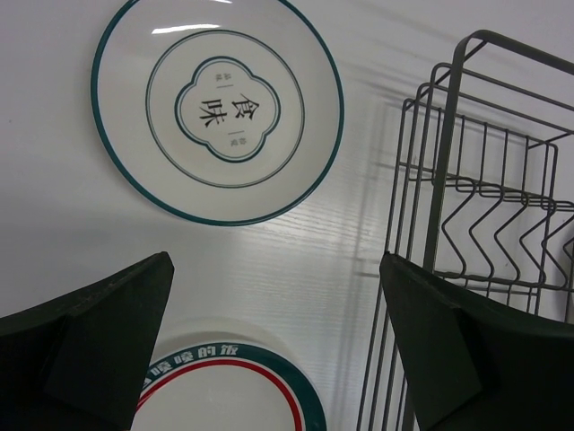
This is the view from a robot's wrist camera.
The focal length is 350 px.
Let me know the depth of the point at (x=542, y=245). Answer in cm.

41.1cm

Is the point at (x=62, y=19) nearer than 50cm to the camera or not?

Yes

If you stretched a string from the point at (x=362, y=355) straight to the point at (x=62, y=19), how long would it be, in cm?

37.9cm

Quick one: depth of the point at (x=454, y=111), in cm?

24.0cm

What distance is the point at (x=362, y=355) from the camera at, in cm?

34.0cm

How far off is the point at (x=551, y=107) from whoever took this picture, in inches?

16.3in

